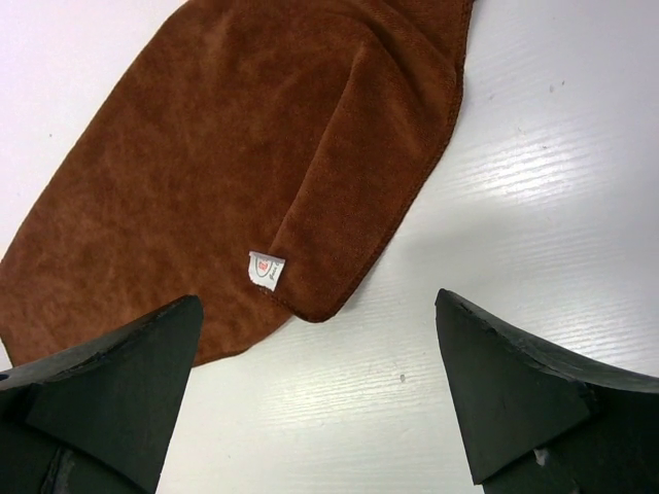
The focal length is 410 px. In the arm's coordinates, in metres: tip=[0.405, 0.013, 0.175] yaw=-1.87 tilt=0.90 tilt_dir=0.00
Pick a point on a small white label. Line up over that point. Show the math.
Small white label: pixel (265, 270)
Spot straight below the gripper: (400, 271)
Gap right in the image ≈ -0.089 m
Gap up in the image ≈ 0.002 m
Image right, in the arm's axes = (cos(yaw), sin(yaw)) = (cos(-1.87), sin(-1.87)) = (-0.295, -0.956)
Image up, in the arm's axes = (-sin(yaw), cos(yaw)) = (0.956, -0.295)
Move = gap right * image right + gap up * image up = -0.089 * (-0.295, -0.956) + 0.002 * (0.956, -0.295) = (0.028, 0.084) m
New position = tip + move = (0.405, 0.013) + (0.028, 0.084) = (0.433, 0.097) m
Distance to move = sqrt(0.028^2 + 0.084^2) = 0.089 m
Lined up before moving (within 0.02 m)? 0.089 >= 0.02, so no
